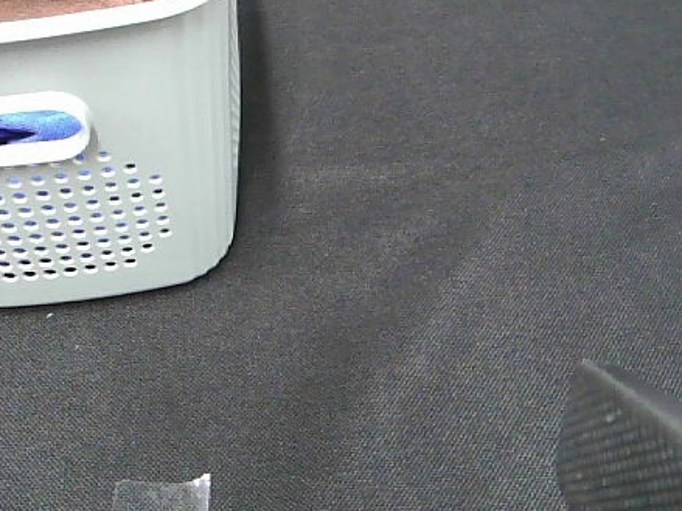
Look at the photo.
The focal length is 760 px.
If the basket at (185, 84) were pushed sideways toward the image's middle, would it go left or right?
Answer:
right
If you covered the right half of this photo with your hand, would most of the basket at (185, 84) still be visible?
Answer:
yes
